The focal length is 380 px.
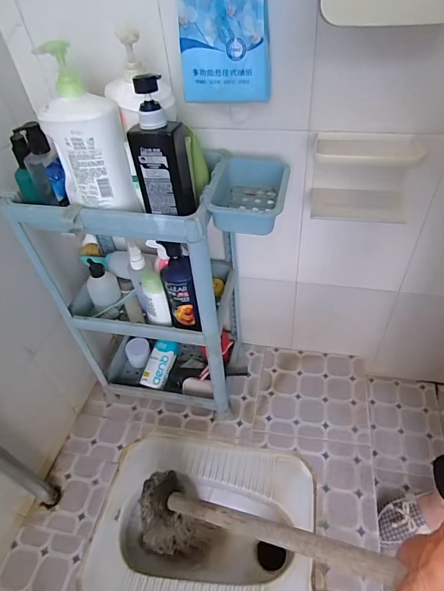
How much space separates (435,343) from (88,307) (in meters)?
0.93

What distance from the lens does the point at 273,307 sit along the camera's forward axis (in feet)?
3.46

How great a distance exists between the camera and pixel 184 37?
1.772ft

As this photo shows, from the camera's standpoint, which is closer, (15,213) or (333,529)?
(15,213)

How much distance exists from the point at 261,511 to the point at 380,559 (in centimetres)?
49.8

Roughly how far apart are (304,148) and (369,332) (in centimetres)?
58.7

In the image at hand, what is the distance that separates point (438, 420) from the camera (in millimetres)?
1082

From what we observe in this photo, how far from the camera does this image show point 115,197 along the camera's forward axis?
2.013 ft

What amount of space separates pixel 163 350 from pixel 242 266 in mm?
365

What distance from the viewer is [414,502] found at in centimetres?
91.2

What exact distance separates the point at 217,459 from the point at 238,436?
0.08m

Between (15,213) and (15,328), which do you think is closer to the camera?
(15,213)

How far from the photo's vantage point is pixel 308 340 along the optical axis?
3.755 ft

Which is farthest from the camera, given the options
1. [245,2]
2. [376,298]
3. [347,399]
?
[347,399]

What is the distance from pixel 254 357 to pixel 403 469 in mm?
498

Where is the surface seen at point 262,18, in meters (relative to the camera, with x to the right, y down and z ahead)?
(0.057, -0.389, 0.502)

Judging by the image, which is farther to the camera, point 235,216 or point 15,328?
point 15,328

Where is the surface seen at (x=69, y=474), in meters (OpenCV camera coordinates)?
(-0.384, 0.450, 1.002)

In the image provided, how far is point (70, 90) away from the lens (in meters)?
0.54

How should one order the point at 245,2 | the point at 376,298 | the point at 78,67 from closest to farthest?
1. the point at 245,2
2. the point at 78,67
3. the point at 376,298

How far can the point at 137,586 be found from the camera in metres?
0.84

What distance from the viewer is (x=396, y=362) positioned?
1130mm

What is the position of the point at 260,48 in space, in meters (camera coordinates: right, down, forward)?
(0.057, -0.361, 0.524)
